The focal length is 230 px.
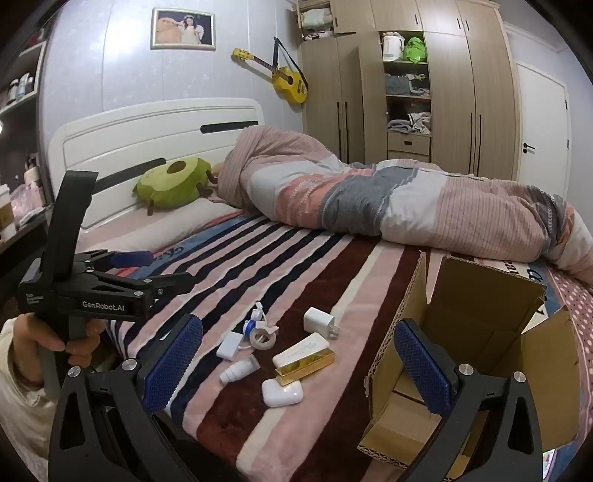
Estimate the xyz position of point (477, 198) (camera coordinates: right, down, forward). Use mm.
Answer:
(517, -155, 482)

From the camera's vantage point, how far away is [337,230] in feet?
2.22

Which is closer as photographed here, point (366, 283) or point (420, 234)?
point (366, 283)

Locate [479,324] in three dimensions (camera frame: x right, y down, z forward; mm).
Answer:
(201, 78, 181)

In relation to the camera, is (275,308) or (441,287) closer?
(441,287)

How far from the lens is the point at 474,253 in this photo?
1.589 feet

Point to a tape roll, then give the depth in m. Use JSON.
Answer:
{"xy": [262, 337], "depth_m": 0.355}

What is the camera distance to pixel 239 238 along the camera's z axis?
27.69 inches

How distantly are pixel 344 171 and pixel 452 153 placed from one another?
128.9 centimetres

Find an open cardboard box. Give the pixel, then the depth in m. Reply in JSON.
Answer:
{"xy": [481, 333], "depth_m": 0.182}

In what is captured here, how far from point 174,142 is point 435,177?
1287mm

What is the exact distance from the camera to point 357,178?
2.284 feet

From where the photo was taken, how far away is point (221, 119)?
4.056 feet

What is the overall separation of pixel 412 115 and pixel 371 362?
2.15 m

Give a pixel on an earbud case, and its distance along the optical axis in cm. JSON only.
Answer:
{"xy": [282, 393], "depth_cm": 25.4}

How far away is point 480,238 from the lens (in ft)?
1.52

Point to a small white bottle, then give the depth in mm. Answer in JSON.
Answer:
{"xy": [239, 367], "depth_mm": 288}

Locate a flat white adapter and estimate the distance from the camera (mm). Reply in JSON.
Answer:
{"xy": [229, 345], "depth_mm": 333}

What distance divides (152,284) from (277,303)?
296 millimetres

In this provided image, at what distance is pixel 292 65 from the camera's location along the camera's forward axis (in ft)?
5.51

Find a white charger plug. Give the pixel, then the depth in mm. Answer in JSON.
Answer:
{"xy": [318, 322], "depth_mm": 337}

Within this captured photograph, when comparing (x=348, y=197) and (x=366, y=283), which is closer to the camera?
(x=366, y=283)

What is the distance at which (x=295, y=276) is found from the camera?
1.641 ft
